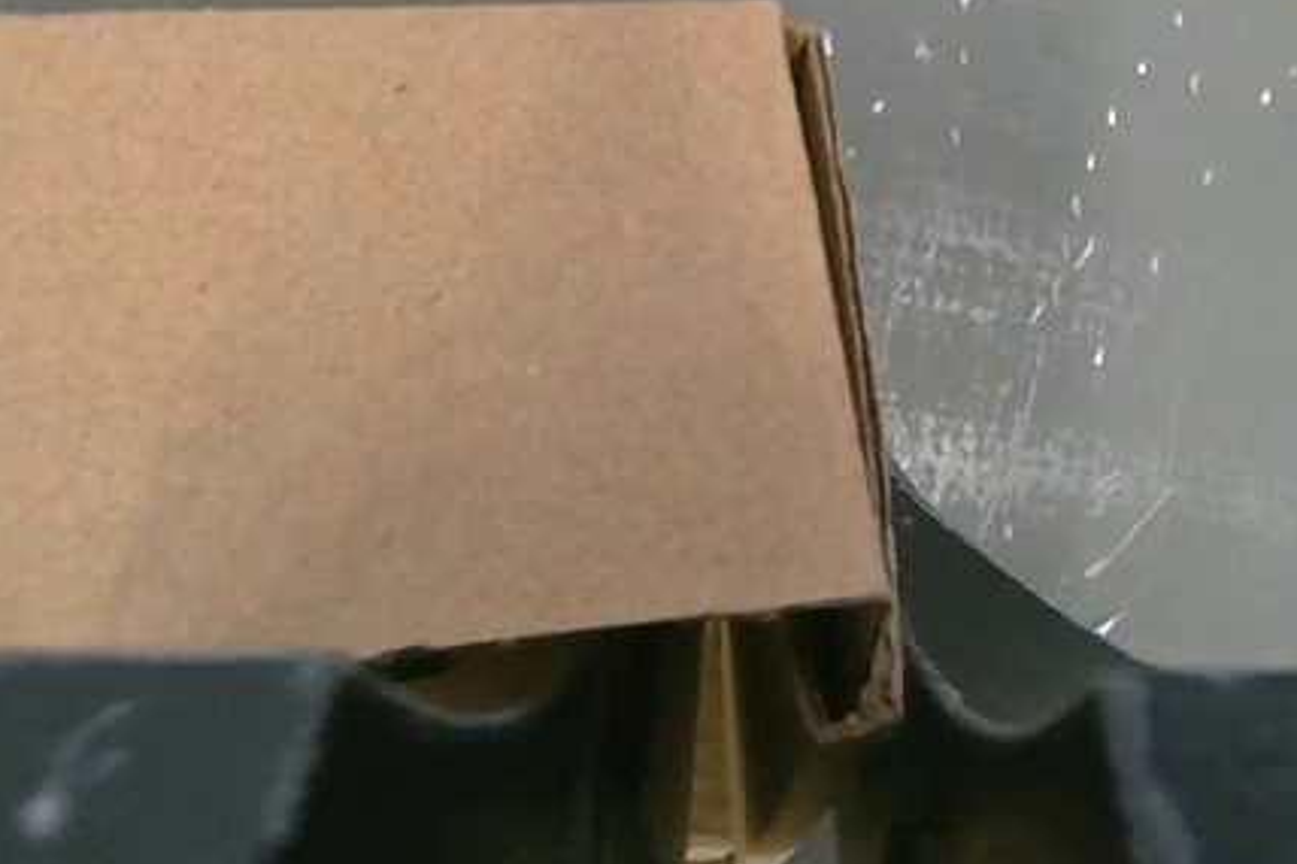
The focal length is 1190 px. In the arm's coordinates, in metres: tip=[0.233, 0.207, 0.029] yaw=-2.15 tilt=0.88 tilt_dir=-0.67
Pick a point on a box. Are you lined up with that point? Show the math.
Box: pixel (353, 331)
Where the gripper would land, going straight down: (751, 412)
Gap right in the picture: about -0.035 m
Gap up in the picture: about 0.015 m
Picture right, in the arm's axes = (cos(yaw), sin(yaw)) = (cos(-2.15), sin(-2.15)) = (-0.547, -0.837)
Picture up, in the arm's axes = (-sin(yaw), cos(yaw)) = (0.837, -0.547)
Move = gap right * picture right + gap up * picture up = -0.035 * (-0.547, -0.837) + 0.015 * (0.837, -0.547) = (0.032, 0.021) m
Target = tip + move = (0.233, 0.207) + (0.032, 0.021) = (0.265, 0.228) m
Distance to move = sqrt(0.032^2 + 0.021^2) = 0.038 m
Lined up (within 0.02 m)? 0.038 >= 0.02, so no
